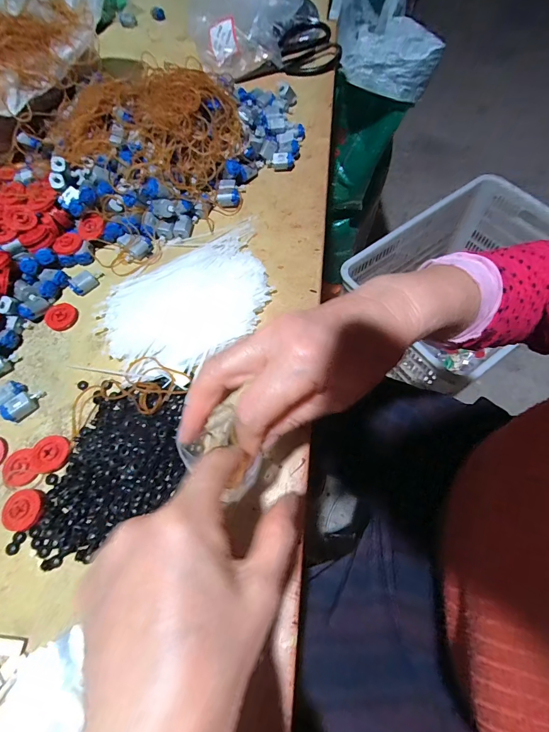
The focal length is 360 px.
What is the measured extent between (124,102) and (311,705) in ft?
2.200

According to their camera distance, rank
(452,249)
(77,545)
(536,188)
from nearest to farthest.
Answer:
1. (77,545)
2. (452,249)
3. (536,188)

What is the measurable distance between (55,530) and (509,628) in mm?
333

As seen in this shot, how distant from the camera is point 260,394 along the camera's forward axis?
19.0 cm

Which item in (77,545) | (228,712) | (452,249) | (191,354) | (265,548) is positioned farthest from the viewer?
(452,249)

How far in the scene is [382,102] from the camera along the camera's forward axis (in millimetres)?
607

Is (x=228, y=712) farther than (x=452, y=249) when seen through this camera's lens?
No

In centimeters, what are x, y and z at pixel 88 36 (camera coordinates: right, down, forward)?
(-23.3, -41.4, 44.6)

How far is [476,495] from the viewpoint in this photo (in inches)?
11.98

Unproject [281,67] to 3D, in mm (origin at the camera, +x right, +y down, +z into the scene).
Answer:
(12, -472, 561)

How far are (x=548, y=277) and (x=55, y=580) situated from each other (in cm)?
46.1

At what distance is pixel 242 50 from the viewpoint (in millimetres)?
552

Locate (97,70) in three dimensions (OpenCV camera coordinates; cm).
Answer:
(-23.0, -38.4, 46.2)

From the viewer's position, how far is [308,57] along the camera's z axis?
567 millimetres

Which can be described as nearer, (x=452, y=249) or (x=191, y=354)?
(x=191, y=354)

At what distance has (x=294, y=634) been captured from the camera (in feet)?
0.868

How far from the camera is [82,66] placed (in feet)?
1.482

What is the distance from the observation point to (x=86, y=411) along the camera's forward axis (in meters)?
0.348

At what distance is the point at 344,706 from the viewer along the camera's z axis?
1.043ft

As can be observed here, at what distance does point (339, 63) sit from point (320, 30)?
5.4cm

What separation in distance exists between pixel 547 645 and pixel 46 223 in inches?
22.31

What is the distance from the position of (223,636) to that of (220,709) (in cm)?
2.2
